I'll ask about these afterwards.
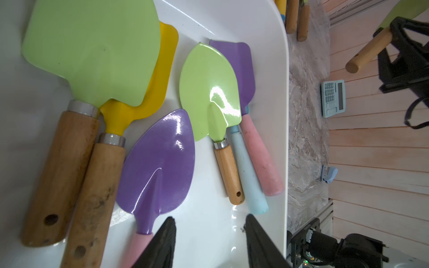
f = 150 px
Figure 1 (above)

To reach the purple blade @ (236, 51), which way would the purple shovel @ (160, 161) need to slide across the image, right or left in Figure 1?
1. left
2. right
2

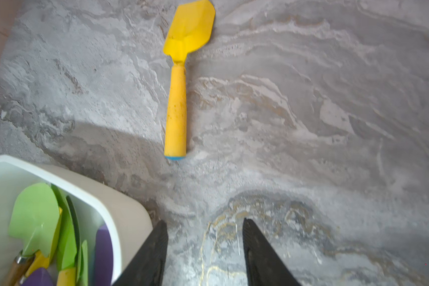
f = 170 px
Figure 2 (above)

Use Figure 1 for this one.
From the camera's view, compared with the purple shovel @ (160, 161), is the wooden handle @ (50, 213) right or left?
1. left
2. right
1

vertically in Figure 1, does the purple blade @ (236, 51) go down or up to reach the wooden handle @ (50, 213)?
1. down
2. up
1

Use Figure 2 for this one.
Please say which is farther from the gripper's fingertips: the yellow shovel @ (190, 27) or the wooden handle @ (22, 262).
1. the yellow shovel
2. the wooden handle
2

